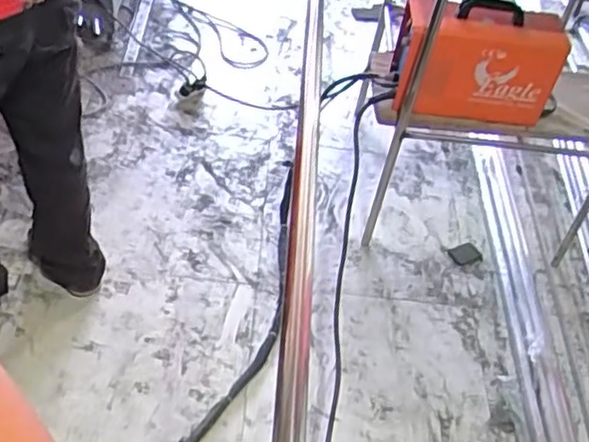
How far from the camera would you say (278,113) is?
2181 millimetres

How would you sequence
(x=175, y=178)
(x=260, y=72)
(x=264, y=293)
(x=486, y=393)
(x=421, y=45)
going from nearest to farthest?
(x=421, y=45) < (x=486, y=393) < (x=264, y=293) < (x=175, y=178) < (x=260, y=72)

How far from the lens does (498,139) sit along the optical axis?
1565 mm

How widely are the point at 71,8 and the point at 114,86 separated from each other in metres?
1.142

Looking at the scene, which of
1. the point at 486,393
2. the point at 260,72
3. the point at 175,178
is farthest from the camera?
the point at 260,72

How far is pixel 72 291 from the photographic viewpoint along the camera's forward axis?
1.697 m

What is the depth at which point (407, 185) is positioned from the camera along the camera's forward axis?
2.023 m

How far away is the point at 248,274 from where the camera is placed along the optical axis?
5.896ft

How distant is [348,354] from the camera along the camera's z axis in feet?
5.423

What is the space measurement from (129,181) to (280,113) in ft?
1.739

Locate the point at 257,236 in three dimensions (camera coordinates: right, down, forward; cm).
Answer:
(-10.3, 4.5, 187.6)

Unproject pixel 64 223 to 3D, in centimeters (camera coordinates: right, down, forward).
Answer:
(-54.1, 0.7, 158.0)

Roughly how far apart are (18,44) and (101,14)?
1.329m

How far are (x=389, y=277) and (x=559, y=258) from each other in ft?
1.588

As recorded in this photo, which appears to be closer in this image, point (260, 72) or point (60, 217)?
point (60, 217)

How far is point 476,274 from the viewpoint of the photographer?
5.937ft

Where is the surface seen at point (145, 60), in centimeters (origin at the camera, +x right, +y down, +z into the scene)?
(-51.2, -55.2, 231.3)

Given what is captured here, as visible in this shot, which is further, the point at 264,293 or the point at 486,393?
the point at 264,293

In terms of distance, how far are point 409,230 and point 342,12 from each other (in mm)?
1008

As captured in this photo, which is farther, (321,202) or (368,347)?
(321,202)

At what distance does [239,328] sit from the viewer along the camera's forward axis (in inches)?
66.03

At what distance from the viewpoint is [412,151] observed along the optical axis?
2059mm

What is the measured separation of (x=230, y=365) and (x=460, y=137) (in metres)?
0.773
